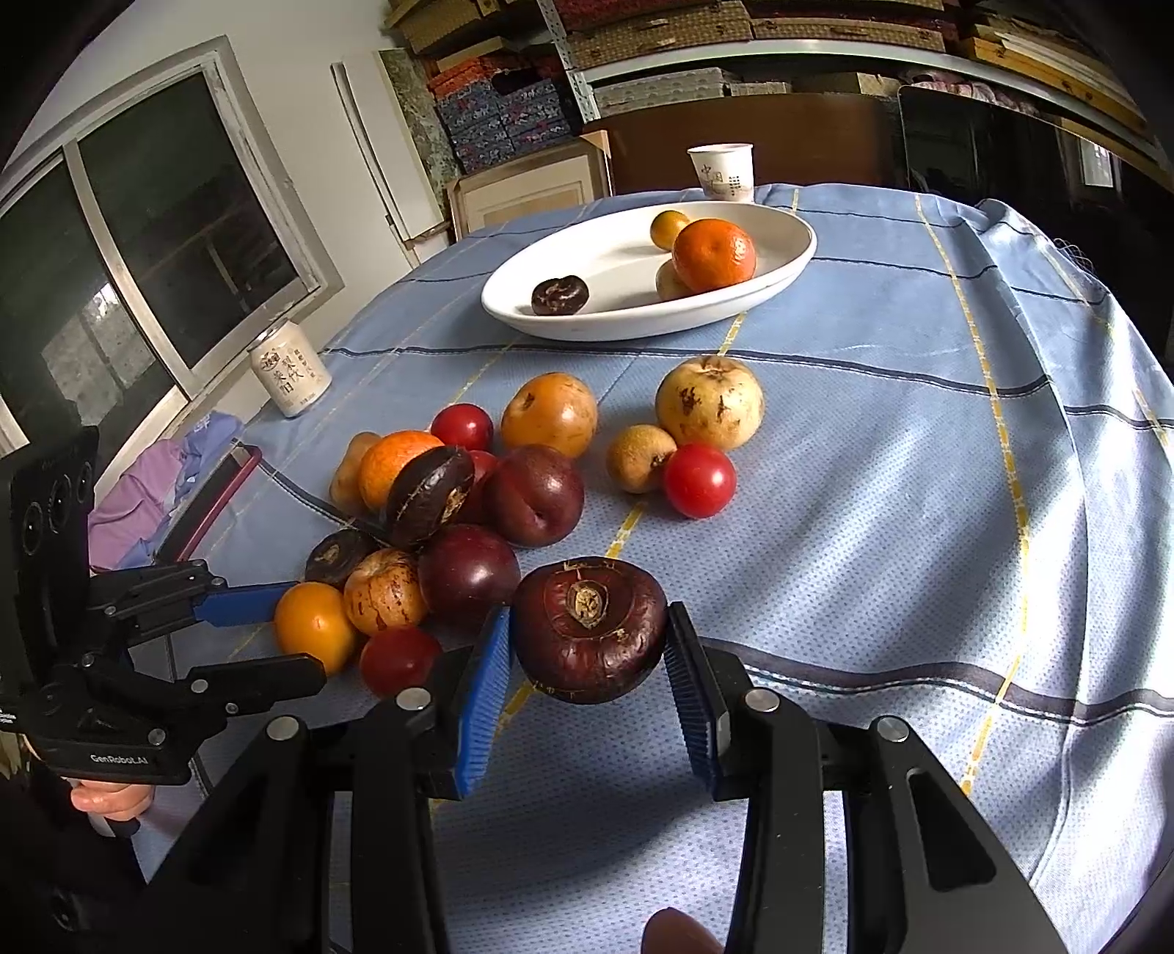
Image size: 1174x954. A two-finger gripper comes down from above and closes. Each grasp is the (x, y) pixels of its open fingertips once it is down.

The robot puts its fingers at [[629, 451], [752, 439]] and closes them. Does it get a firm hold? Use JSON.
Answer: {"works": false, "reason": "too_narrow"}

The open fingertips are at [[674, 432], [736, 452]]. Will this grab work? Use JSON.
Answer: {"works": false, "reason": "too_narrow"}

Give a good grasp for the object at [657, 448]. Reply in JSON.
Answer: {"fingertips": [[628, 418], [793, 470]]}

